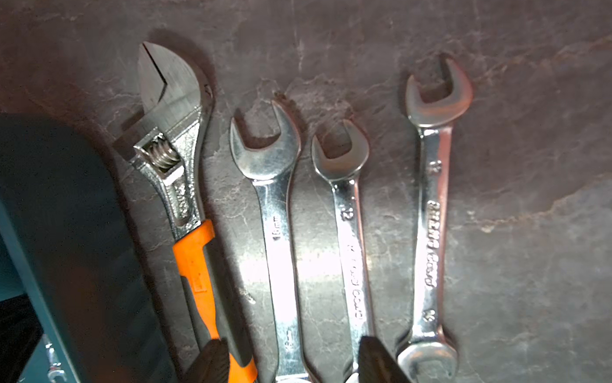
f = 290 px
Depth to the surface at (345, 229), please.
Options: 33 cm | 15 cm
15 cm

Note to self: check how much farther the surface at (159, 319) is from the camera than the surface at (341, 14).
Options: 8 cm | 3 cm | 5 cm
5 cm

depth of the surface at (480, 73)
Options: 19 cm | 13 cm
13 cm

